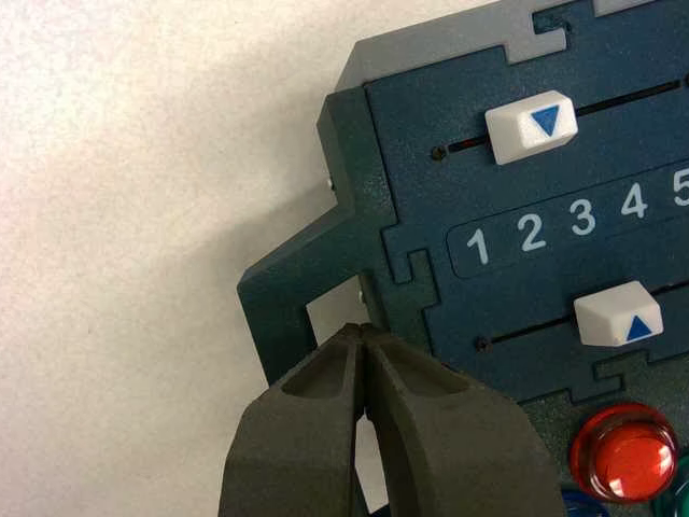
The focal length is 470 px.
Q1. How far is the surface at <396, 125> from where the picture was taken?
A1. 12.3 cm

Q2. Say the depth of the surface at <664, 448>.
A2. 14.1 cm

Q3. Please estimate how far the surface at <664, 448> lies from the surface at <396, 125>.
A3. 12.5 cm

